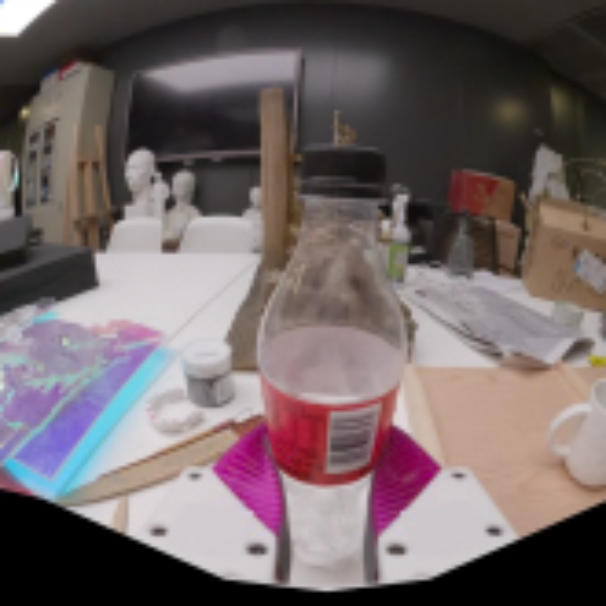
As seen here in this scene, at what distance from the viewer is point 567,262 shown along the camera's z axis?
658mm

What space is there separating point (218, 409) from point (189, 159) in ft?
7.76

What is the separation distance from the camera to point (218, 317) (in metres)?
0.57

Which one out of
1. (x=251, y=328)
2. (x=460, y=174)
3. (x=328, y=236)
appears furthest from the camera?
(x=460, y=174)

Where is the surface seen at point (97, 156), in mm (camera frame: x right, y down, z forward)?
(-1822, -1252, 2122)

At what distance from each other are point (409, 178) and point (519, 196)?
3.333ft

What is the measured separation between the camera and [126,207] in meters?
2.10

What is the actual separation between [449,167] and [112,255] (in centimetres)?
230.3

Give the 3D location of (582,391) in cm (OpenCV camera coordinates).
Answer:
(38.8, 12.8, 30.6)

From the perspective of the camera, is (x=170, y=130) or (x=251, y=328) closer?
(x=251, y=328)

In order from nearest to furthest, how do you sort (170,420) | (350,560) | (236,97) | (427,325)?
(350,560) → (170,420) → (427,325) → (236,97)

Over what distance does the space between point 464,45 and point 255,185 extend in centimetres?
215.0

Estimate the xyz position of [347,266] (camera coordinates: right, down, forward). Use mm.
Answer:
(12, -10, 88)

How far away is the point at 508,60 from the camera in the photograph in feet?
5.52

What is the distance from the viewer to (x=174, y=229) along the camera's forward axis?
215.1 centimetres

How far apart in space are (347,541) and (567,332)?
1.960ft

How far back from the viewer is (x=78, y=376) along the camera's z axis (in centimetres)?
29.8

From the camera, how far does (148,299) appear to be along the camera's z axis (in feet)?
2.12

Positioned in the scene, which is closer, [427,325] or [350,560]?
[350,560]

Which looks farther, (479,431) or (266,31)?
(266,31)

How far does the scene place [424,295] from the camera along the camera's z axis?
26.25 inches

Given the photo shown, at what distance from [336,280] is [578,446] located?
29.3 centimetres

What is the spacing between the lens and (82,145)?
1894mm
